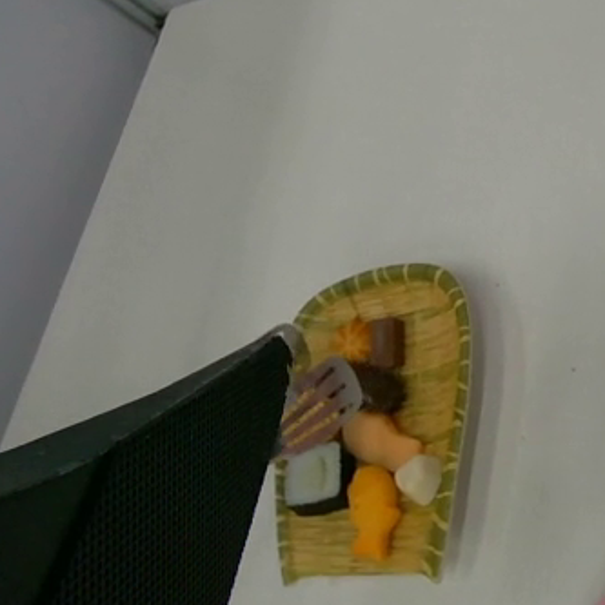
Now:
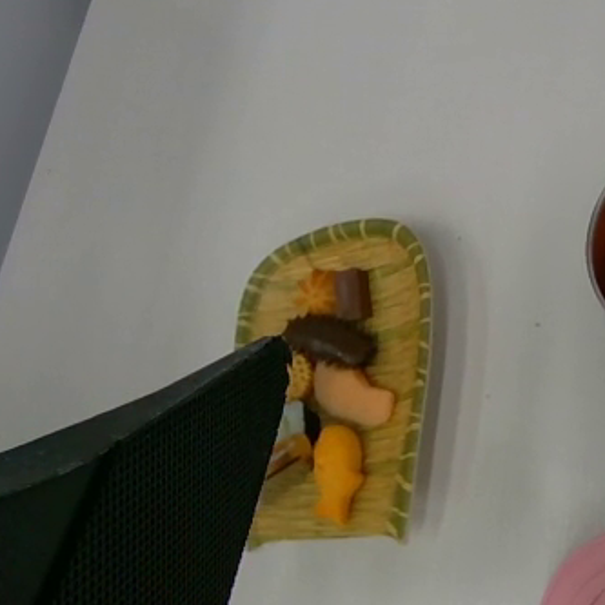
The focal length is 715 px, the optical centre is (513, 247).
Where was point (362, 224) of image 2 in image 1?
[405, 268]
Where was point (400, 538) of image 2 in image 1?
[434, 577]
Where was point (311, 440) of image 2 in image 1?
[345, 480]
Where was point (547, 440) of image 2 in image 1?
[581, 483]
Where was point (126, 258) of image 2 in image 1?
[175, 297]
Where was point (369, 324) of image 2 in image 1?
[402, 370]
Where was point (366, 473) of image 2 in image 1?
[402, 510]
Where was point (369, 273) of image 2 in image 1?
[407, 319]
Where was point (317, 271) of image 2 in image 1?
[357, 318]
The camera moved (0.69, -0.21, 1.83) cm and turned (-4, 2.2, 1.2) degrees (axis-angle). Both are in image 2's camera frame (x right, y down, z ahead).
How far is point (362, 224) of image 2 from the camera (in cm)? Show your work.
In image 1: (405, 268)
Lens distortion: small
With the camera's turn undone = (405, 268) rotated by (4, -2.2, -1.2) degrees = (377, 221)
Disparity in x = 377 - 362 = 15 px
Pixels from centre = 377 - 513 = -136 px
Depth = (focal length × move right - pixels from centre × move ahead) / disparity = (715 × 0.69 - (-136) × 1.83) / 15 = (493.35 - (-248.88)) / 15 = 742.23 / 15 = 49.5 cm
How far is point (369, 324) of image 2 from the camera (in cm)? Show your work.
In image 1: (402, 370)
Lens distortion: small
With the camera's turn undone = (402, 370) rotated by (4, -2.2, -1.2) degrees = (377, 322)
Disparity in x = 377 - 369 = 8 px, too small to triangulate
Depth ≈ 49.8 cm
